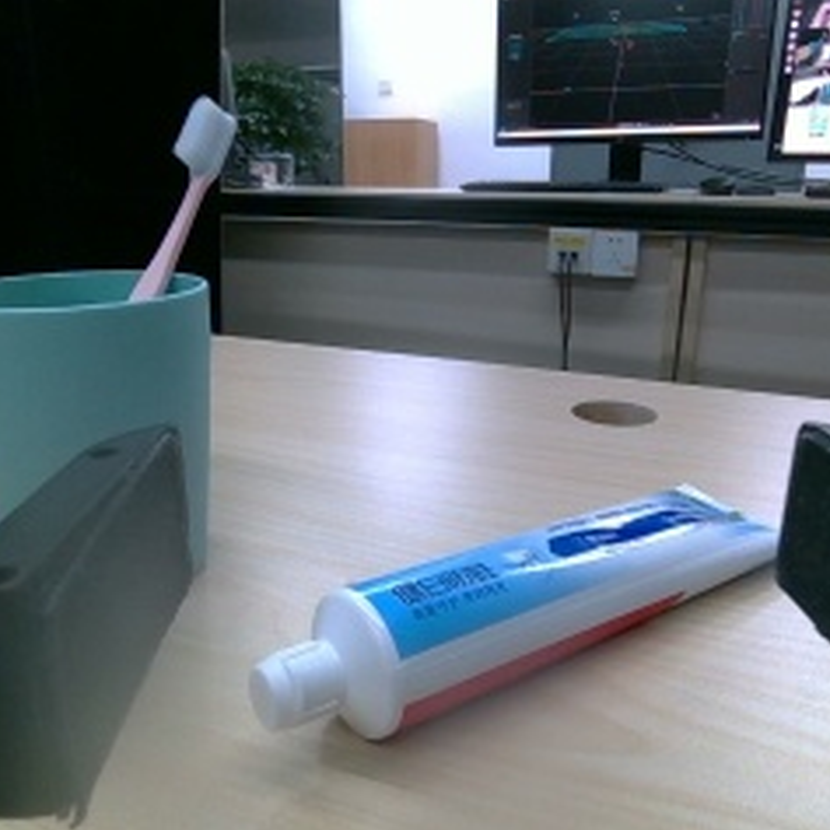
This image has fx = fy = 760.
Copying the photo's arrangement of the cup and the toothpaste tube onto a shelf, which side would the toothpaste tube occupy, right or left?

right

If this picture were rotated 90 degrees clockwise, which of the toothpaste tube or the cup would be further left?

the toothpaste tube

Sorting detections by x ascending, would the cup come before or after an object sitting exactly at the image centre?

before

